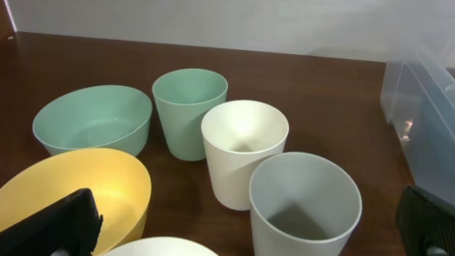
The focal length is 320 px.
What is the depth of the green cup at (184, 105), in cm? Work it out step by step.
Actual span ≈ 9.6 cm
Edges: (169, 149), (197, 69)
Span in the image = √((197 - 169)² + (149 - 69)²) = 85 px
Distance from the camera = focal length · actual span / span in the image = 320 · 9.6 / 85 = 36.1 cm
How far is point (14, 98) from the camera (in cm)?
44.8
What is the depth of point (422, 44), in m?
0.309
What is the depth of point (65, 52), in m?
0.583
